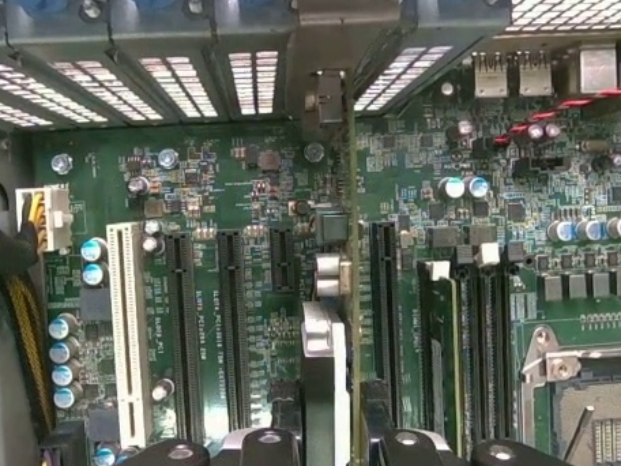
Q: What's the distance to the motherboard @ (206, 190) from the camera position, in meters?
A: about 0.216 meters
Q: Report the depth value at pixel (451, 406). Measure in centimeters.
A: about 22.2 centimeters
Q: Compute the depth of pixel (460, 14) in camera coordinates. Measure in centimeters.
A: about 11.1 centimeters
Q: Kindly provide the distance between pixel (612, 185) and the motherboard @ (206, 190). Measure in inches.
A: about 6.7 inches
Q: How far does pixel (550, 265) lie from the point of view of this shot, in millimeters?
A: about 228 millimeters
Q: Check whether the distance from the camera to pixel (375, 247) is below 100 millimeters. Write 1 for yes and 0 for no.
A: 0
